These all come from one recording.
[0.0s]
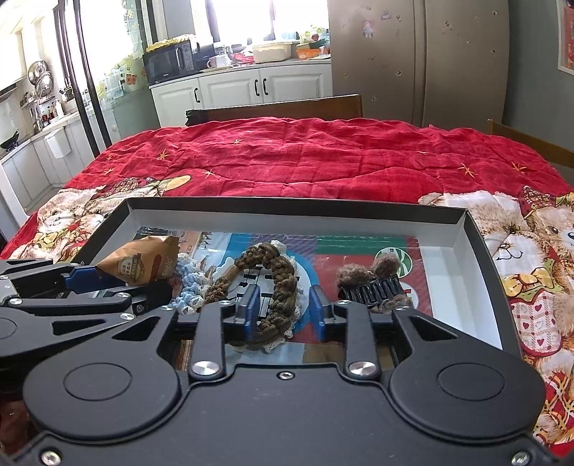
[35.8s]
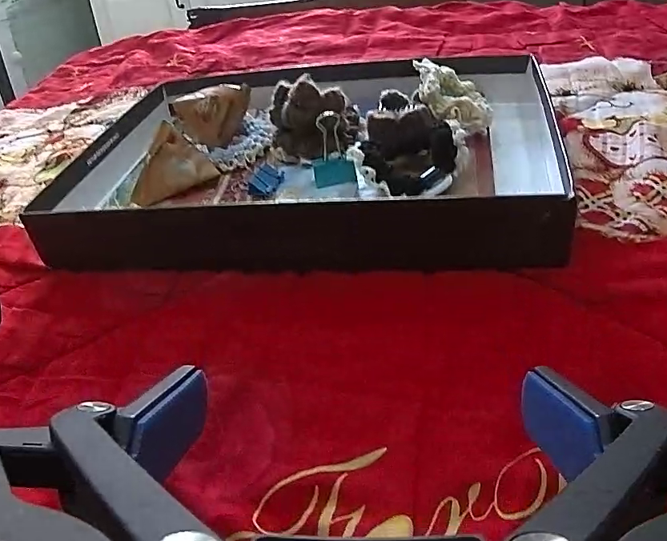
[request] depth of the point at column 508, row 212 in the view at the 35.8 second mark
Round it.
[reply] 27 cm
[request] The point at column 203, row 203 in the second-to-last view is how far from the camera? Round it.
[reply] 23 cm
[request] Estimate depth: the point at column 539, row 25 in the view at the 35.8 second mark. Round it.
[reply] 60 cm
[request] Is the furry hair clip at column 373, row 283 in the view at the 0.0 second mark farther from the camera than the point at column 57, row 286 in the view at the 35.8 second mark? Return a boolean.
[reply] False
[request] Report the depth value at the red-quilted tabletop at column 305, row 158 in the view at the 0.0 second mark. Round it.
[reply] 35 cm
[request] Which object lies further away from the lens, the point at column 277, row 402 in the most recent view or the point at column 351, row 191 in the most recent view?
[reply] The point at column 351, row 191 in the most recent view
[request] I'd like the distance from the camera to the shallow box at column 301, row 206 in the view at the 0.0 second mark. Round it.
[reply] 21 cm
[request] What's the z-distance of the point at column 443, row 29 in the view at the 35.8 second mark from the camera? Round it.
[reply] 63 cm
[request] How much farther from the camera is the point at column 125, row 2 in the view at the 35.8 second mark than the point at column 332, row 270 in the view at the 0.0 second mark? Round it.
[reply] 183 cm
